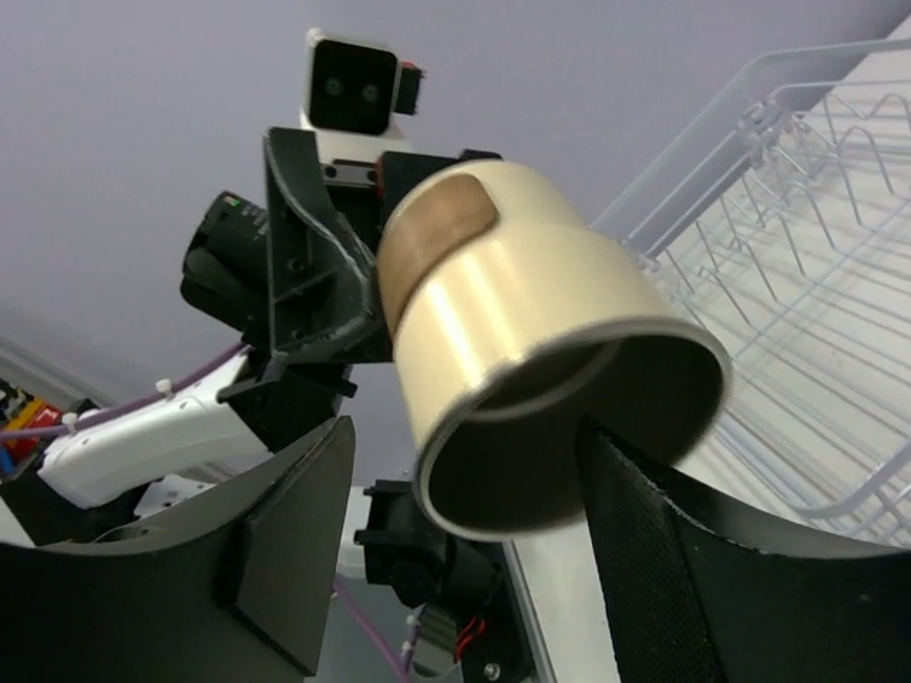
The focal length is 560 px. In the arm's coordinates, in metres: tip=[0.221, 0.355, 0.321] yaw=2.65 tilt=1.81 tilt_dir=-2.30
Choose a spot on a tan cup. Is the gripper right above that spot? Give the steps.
Tan cup: at (530, 326)
Where the gripper would land: (509, 457)
Error right in the image ≈ 0.038 m
Error up in the image ≈ -0.027 m, after correcting for the viewing angle (in raw pixels, the point is above the landing spot)
Image right, in the arm's axes = (cos(yaw), sin(yaw)) = (cos(2.65), sin(2.65)) = (-0.882, 0.472)
Image up, in the arm's axes = (-sin(yaw), cos(yaw)) = (-0.472, -0.882)
Move = error right × image right + error up × image up = 0.038 × (-0.882, 0.472) + (-0.027) × (-0.472, -0.882) = (-0.021, 0.042) m
Goal = tip + move = (0.221, 0.355) + (-0.021, 0.042) = (0.200, 0.397) m
Distance to move = √((-0.021)² + 0.042²) = 0.047 m
Lined up (within 0.02 m)? 0.047 ≥ 0.02, so no
